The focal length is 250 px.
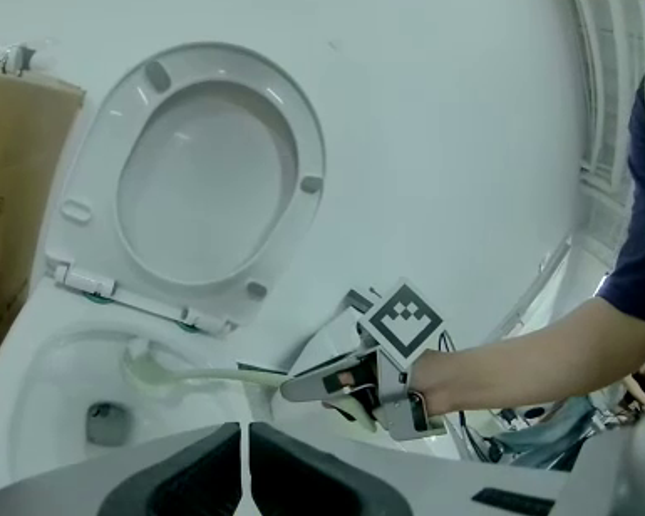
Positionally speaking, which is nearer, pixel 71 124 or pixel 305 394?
pixel 305 394

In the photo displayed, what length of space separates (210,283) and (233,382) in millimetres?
173

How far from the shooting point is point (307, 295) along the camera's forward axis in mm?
858

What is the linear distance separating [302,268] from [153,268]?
51.4 centimetres

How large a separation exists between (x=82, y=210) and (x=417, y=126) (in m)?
0.867

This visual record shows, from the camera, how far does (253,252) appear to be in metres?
0.405

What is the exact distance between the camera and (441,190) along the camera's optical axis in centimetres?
94.8

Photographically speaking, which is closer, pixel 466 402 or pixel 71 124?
pixel 466 402

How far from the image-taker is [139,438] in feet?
0.963

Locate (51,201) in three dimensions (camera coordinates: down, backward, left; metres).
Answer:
(-0.157, -0.347, 0.564)

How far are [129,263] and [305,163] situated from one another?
12.12 inches

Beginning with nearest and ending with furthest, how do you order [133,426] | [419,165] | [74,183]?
[74,183] < [133,426] < [419,165]

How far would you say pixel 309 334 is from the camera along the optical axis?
959 millimetres

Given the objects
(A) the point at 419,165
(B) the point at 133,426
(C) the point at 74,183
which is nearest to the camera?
(C) the point at 74,183

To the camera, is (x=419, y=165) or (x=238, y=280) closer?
(x=238, y=280)

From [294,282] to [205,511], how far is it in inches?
29.67

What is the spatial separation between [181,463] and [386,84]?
0.836 m

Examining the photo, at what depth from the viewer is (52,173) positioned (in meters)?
0.323

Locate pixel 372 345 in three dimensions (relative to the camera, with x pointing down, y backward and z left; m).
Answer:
(0.088, -0.256, -0.054)

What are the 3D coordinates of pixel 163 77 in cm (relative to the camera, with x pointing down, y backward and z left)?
(-23.3, -24.3, 17.3)

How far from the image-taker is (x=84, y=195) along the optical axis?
0.225 meters

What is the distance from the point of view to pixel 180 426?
325 mm

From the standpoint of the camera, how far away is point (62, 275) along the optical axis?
226 mm
